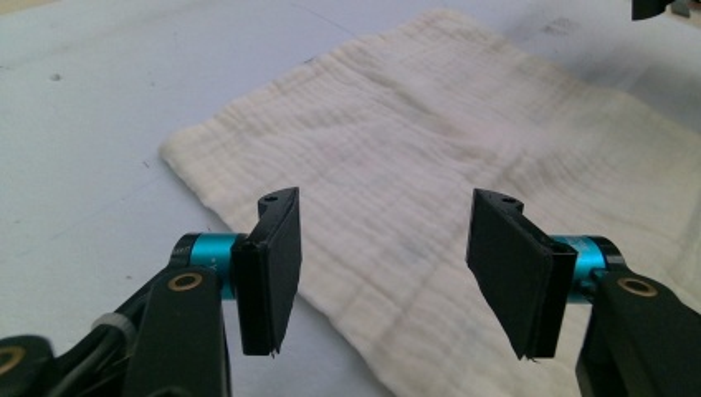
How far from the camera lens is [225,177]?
0.638 feet

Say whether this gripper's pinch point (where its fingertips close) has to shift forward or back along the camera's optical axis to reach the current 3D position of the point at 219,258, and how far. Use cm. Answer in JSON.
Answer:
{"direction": "back", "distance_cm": 3.6}

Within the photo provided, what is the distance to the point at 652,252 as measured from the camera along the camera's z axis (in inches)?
7.74

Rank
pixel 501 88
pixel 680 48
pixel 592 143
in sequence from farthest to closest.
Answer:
pixel 680 48
pixel 501 88
pixel 592 143

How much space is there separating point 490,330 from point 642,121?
226mm

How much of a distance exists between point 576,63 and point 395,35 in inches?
6.33

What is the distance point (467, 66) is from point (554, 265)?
256mm

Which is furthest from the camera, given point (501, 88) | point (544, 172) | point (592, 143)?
point (501, 88)

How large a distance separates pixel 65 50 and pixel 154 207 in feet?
0.522

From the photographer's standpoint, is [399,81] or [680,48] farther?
[680,48]

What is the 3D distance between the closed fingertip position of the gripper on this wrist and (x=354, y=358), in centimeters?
6.7

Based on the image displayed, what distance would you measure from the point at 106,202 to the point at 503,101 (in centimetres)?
26.1

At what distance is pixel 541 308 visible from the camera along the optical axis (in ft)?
0.236

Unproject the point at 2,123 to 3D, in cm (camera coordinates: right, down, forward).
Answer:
(-19.5, -4.2, 20.0)

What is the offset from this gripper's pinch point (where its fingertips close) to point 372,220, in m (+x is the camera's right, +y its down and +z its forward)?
(0.002, 0.004, 0.075)

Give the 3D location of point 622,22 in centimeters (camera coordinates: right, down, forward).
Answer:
(28.6, -18.6, 37.5)

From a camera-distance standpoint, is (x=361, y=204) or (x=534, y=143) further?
(x=534, y=143)

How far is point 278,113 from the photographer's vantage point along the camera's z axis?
0.755 feet

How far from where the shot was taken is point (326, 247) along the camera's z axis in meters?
0.176

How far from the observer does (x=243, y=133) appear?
216 mm

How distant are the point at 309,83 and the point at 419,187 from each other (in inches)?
4.38

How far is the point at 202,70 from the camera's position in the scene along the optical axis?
0.248m

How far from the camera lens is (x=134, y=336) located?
64 mm

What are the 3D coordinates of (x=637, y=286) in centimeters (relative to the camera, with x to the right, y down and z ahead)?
(5.4, 1.7, 6.6)

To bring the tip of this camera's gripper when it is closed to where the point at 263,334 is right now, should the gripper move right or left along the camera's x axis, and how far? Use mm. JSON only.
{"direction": "left", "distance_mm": 28}

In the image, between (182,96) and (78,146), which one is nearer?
(78,146)

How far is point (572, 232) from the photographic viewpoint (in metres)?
0.199
